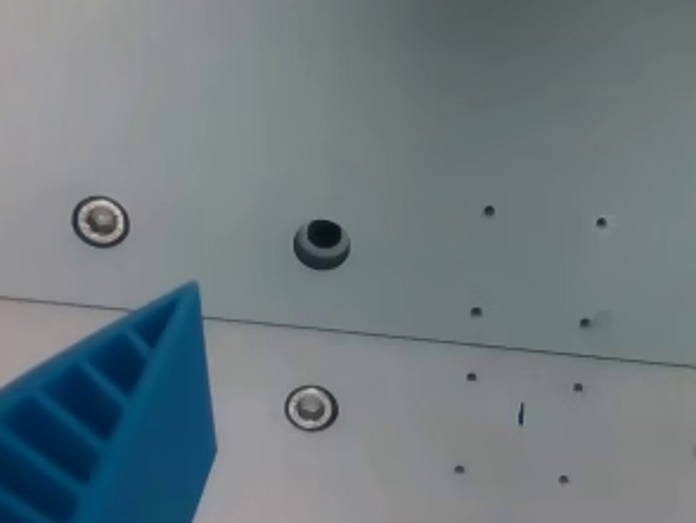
[INFO] the surface at column 58, row 188 camera distance: 46 centimetres
[INFO] the surface at column 271, row 339 depth: 48 centimetres
[INFO] est. distance the surface at column 263, row 408 to the surface at column 379, row 207: 8 centimetres
